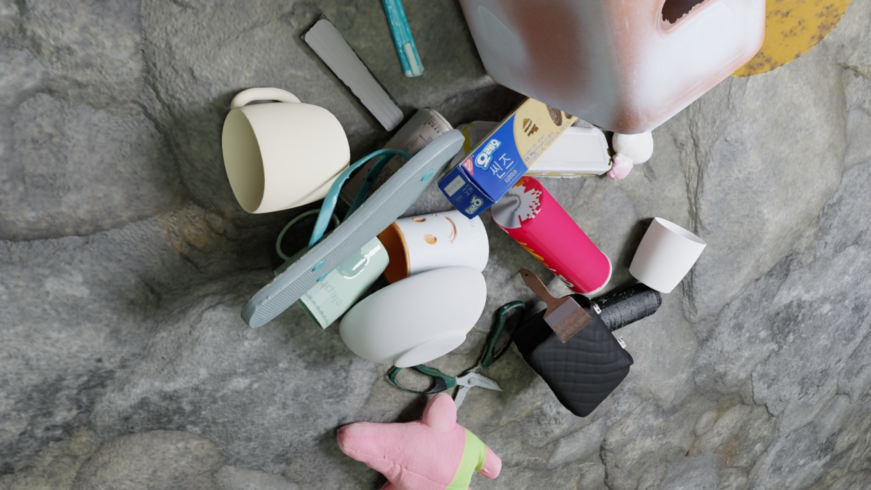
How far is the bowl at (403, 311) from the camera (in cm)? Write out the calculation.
Opposite edges: (341, 339), (486, 284)
True size ≈ 17.6 cm
Size in the image = √((486 − 341)² + (339 − 284)²) = 155 px
Focal length ≈ 620 px
Distance from the camera = focal length × true size ÷ size in the image = 620 × 17.6 ÷ 155 = 70.4 cm
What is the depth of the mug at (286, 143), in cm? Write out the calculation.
Opposite edges: (221, 148), (349, 148)
True size ≈ 12.1 cm
Size in the image = 349 − 221 = 128 px
Distance from the camera = focal length × true size ÷ size in the image = 620 × 12.1 ÷ 128 = 58.6 cm
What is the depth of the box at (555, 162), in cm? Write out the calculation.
Opposite edges: (459, 150), (610, 158)
True size ≈ 18.2 cm
Size in the image = √((610 − 459)² + (158 − 150)²) = 151 px
Distance from the camera = focal length × true size ÷ size in the image = 620 × 18.2 ÷ 151 = 74.7 cm
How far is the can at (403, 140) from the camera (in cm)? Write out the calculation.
Opposite edges: (340, 195), (441, 114)
True size ≈ 13.9 cm
Size in the image = √((441 − 340)² + (195 − 114)²) = 129 px
Distance from the camera = focal length × true size ÷ size in the image = 620 × 13.9 ÷ 129 = 66.8 cm
